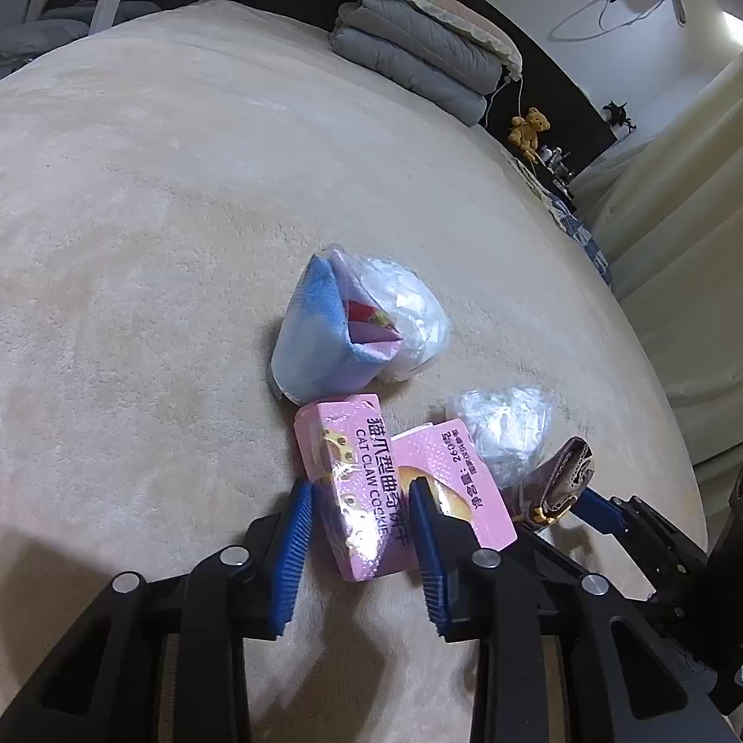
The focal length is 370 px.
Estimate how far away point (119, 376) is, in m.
0.106
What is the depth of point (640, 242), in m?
1.260
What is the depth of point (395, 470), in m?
0.124
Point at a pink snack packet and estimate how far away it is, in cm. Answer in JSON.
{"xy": [343, 439], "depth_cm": 12.0}
